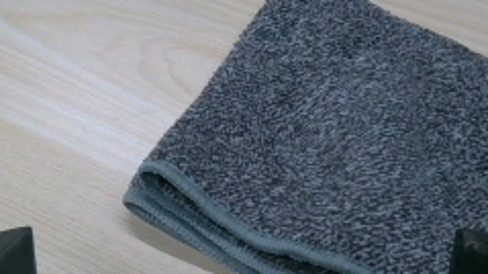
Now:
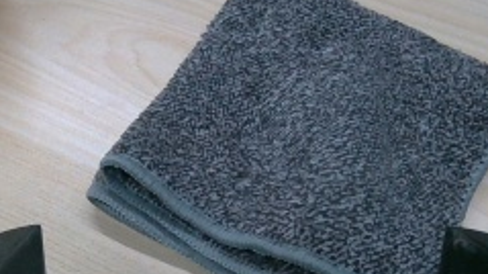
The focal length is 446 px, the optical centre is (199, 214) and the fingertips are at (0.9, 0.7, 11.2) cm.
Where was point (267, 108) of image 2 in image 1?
[300, 116]
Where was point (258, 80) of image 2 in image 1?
[291, 88]
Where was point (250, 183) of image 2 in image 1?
[284, 189]
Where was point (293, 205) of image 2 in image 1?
[329, 211]
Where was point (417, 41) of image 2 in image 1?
[449, 50]
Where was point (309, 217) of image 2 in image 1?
[346, 224]
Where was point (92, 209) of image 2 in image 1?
[128, 214]
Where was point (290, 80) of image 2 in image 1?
[324, 88]
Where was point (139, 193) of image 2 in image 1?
[176, 199]
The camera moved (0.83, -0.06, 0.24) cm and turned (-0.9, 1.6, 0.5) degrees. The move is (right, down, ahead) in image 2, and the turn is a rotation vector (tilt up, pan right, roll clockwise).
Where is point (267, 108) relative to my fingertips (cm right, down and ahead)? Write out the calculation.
Same point in image 1: (300, 116)
Lens distortion: small
Without the rotation = (300, 116) rotated by (0.9, -1.6, -0.5) degrees = (286, 108)
Shift in x = 286 - 267 = 19 px
Pixels from centre = 286 - 199 = 87 px
Depth = (focal length × move right - pixels from centre × move ahead) / shift = (446 × 0.83 - 87 × 0.24) / 19 = (370.18 - 20.88) / 19 = 349.3 / 19 = 18.4 cm
Right of the camera = (x - centre x) × depth / focal length = (267 - 199) × 18.4 / 446 = 2.8 cm
Down from the camera = (y - centre y) × depth / focal length = (108 - 214) × 18.4 / 446 = -4.4 cm
Offset = (right, down, depth) - fingertips = (2.8, -4.4, 18.4) - (0.9, 0.7, 11.2) = (1.9, -5.1, 7.2) cm
Between the fingers? no
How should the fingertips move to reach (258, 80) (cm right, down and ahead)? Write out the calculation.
Same point in image 1: (291, 88)
Lens distortion: small
Without the rotation = (291, 88) rotated by (0.9, -1.6, -0.5) degrees = (277, 80)
Shift in x = 277 - 258 = 19 px
Pixels from centre = 277 - 199 = 78 px
Depth = (focal length × move right - pixels from centre × move ahead) / shift = (446 × 0.83 - 78 × 0.24) / 19 = (370.18 - 18.72) / 19 = 351.46 / 19 = 18.5 cm
Right of the camera = (x - centre x) × depth / focal length = (258 - 199) × 18.5 / 446 = 2.4 cm
Down from the camera = (y - centre y) × depth / focal length = (80 - 214) × 18.5 / 446 = -5.6 cm
Offset = (right, down, depth) - fingertips = (2.4, -5.6, 18.5) - (0.9, 0.7, 11.2) = (1.5, -6.3, 7.3) cm
Between the fingers? no
